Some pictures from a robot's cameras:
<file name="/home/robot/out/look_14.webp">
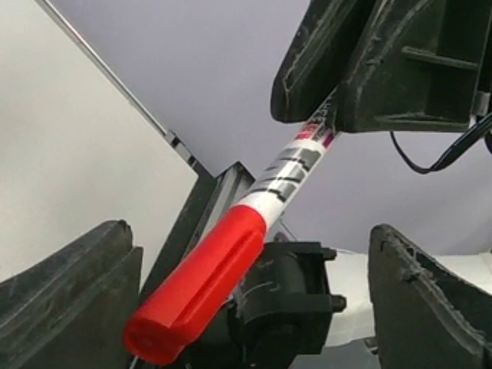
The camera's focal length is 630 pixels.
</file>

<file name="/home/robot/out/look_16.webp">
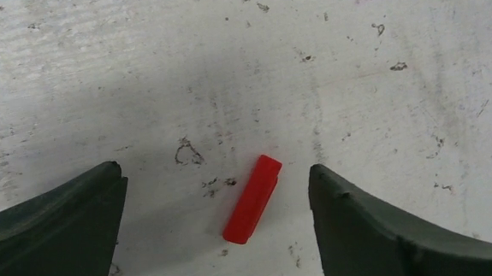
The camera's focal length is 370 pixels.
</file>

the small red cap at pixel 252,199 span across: 1.3 cm.
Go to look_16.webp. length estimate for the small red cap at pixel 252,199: 4.3 cm.
